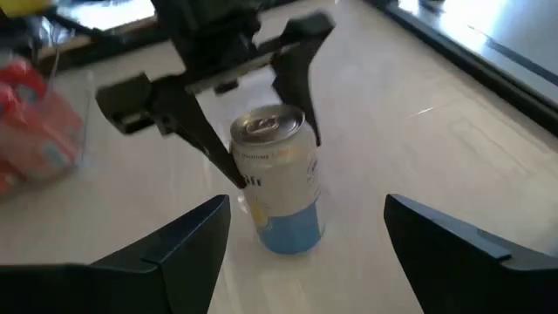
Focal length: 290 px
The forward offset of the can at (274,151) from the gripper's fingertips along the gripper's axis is 75 mm.
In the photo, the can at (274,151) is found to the left of the gripper.
